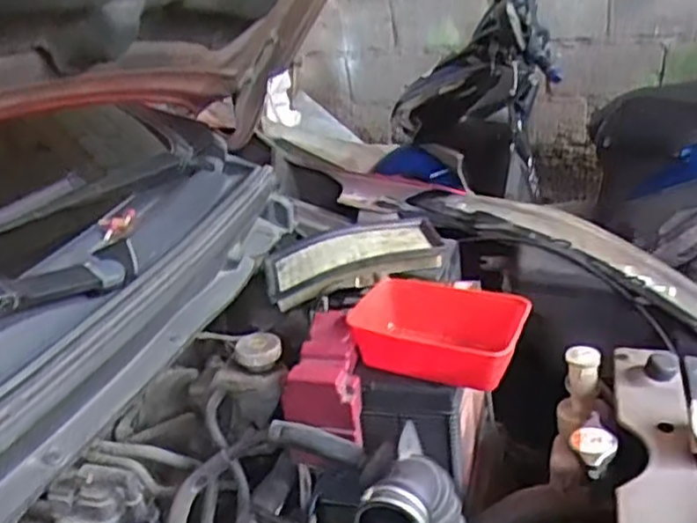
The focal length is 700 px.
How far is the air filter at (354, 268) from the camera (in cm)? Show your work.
Edge pixels: (266, 284), (437, 234)
True size ≈ 25.6 cm
Size in the image = √((437 − 266)² + (284 − 234)²) = 178 px
Distance = focal length × true size / size in the image = 700 × 25.6 / 178 = 100.7 cm
